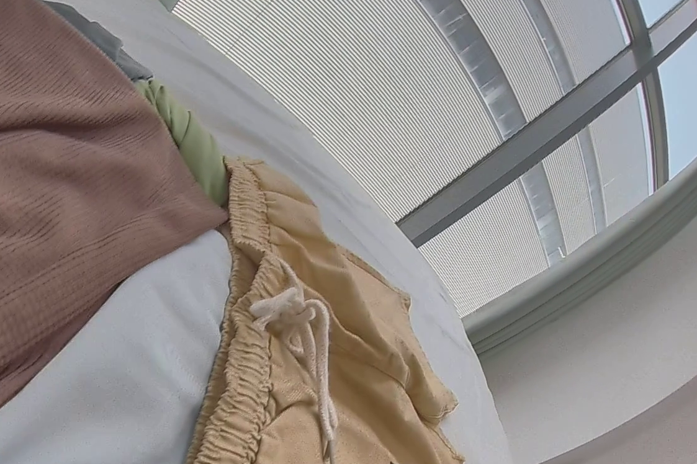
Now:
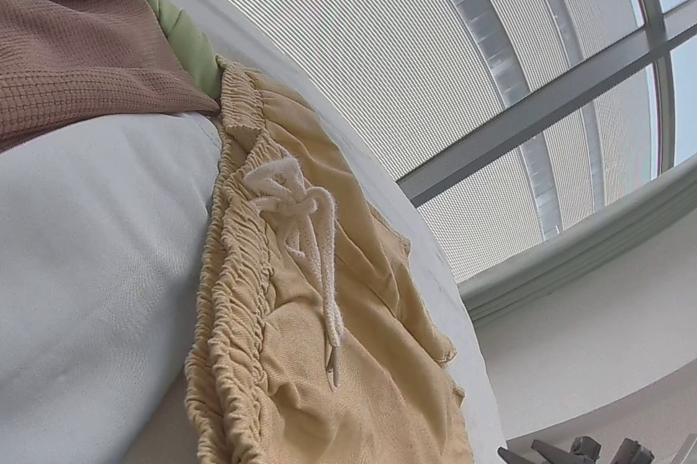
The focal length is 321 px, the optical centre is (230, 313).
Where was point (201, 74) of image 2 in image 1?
[210, 182]
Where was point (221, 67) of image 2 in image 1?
[228, 171]
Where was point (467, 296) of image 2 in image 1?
[472, 330]
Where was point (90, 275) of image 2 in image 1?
[138, 425]
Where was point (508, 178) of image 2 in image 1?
[509, 207]
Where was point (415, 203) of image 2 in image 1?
[417, 243]
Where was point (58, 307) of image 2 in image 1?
[118, 454]
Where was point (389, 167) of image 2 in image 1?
[390, 208]
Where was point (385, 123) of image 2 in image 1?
[385, 164]
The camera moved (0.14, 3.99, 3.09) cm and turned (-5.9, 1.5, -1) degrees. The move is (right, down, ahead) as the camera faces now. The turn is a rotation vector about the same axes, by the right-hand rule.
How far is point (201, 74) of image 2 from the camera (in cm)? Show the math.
Match in image 1: (210, 182)
Lens distortion: too large to triangulate
Depth ≈ 18.8 cm
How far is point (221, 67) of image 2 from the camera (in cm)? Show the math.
Match in image 1: (228, 171)
Lens distortion: too large to triangulate
Depth ≈ 19.9 cm
